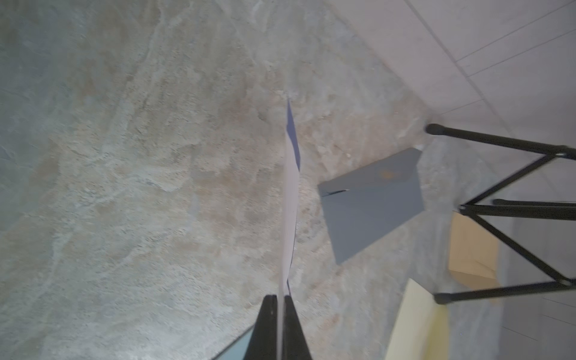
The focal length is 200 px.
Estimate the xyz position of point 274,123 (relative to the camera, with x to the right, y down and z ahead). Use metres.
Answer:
(-0.006, -0.073, 0.237)

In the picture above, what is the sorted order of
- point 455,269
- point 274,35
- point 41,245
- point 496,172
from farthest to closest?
point 496,172
point 455,269
point 274,35
point 41,245

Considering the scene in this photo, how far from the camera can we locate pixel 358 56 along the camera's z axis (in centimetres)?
29.5

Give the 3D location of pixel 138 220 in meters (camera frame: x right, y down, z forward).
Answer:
(-0.125, 0.025, 0.177)

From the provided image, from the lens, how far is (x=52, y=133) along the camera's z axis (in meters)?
0.154

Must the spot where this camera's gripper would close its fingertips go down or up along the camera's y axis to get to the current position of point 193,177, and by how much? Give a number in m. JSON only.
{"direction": "up", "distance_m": 0.062}

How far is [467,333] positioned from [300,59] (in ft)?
1.954

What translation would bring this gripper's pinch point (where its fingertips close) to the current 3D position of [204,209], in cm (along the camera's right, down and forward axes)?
(-7.6, -3.2, 10.7)

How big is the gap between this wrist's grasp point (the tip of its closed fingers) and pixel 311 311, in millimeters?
193

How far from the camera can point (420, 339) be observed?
13.90 inches

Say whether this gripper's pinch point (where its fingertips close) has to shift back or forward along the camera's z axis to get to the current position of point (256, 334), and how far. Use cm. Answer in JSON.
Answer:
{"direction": "back", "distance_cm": 2.8}

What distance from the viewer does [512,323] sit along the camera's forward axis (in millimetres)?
520

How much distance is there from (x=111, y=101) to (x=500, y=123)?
59.7 cm

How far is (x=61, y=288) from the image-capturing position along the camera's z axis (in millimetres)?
154

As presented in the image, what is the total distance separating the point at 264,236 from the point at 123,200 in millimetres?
137

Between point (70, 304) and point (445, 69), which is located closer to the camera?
point (70, 304)

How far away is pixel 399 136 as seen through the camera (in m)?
0.336

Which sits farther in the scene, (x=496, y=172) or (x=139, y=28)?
(x=496, y=172)

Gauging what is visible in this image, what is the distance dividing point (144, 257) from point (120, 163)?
8.0 cm

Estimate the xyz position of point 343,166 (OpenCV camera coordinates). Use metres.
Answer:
(0.090, -0.029, 0.282)

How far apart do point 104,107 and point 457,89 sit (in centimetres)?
50.3

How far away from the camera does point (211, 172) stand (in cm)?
20.5

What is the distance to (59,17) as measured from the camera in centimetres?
15.7

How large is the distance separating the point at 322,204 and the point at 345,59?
198mm

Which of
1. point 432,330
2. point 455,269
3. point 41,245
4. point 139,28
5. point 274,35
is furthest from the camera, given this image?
point 455,269

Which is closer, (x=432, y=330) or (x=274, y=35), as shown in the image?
(x=274, y=35)

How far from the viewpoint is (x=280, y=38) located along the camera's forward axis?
241 millimetres
